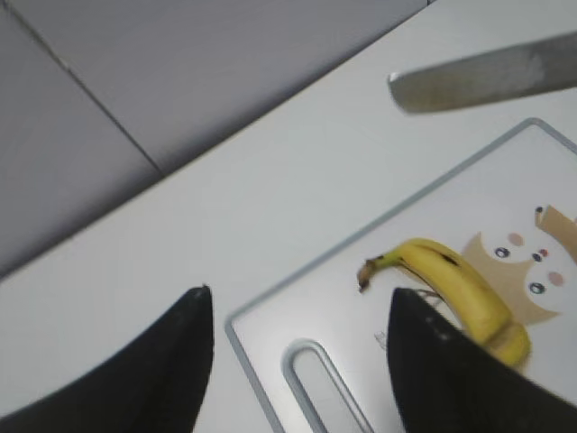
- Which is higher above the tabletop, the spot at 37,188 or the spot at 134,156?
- The one that's higher is the spot at 37,188.
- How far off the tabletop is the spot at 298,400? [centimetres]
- Measured up from the tabletop, the spot at 298,400 is at 0.0cm.
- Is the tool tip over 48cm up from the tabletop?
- no
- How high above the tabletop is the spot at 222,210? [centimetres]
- The spot at 222,210 is 0.0cm above the tabletop.
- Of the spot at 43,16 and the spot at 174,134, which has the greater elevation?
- Of the spot at 43,16 and the spot at 174,134, the spot at 43,16 is higher.
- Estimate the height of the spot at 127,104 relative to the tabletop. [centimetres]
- The spot at 127,104 is 10.2cm above the tabletop.
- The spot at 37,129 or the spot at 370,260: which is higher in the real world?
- The one that's higher is the spot at 37,129.
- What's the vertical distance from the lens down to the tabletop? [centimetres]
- The camera is 39.5cm above the tabletop.
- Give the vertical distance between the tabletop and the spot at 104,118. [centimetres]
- The spot at 104,118 is 10.2cm above the tabletop.
